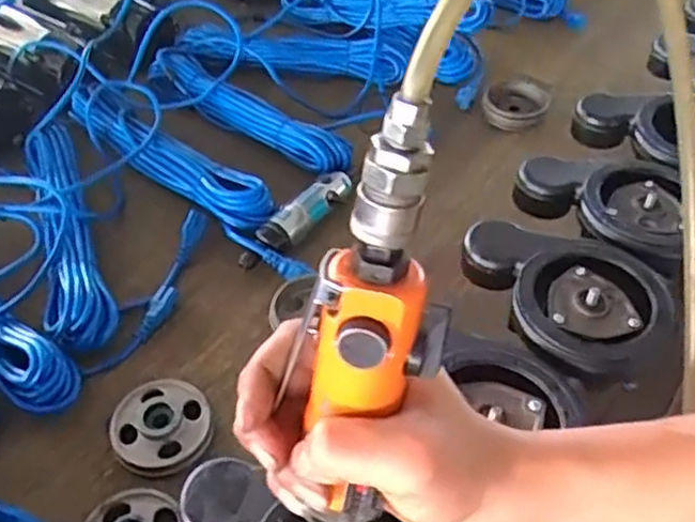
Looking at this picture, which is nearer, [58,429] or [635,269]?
[635,269]

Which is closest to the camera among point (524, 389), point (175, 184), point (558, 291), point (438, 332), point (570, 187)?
point (438, 332)

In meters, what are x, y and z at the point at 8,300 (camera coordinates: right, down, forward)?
(-0.360, 0.041, 0.741)

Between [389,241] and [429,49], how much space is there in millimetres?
63

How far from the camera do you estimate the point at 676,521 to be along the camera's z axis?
0.315m

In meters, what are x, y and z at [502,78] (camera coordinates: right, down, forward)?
(0.229, -0.270, 1.045)

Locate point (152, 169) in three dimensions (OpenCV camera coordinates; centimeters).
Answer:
(-24.8, -11.6, 88.9)

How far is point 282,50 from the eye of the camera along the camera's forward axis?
1061mm

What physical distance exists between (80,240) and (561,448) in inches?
24.42

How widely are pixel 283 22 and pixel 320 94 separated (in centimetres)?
18.5

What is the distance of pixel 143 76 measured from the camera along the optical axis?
1024mm

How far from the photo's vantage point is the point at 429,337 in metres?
0.269

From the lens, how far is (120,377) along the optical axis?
717 mm

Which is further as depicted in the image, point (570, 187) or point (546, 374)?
point (570, 187)

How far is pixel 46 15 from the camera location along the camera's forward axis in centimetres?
104.6

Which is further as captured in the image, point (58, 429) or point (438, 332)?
point (58, 429)

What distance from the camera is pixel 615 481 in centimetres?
30.6

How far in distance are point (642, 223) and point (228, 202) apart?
0.448 m

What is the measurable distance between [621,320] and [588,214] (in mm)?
108

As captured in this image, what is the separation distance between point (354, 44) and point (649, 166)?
0.565 metres

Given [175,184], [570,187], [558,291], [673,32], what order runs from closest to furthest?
[673,32] < [558,291] < [570,187] < [175,184]

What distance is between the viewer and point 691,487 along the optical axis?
1.018 ft

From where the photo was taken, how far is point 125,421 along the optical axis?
2.116 ft
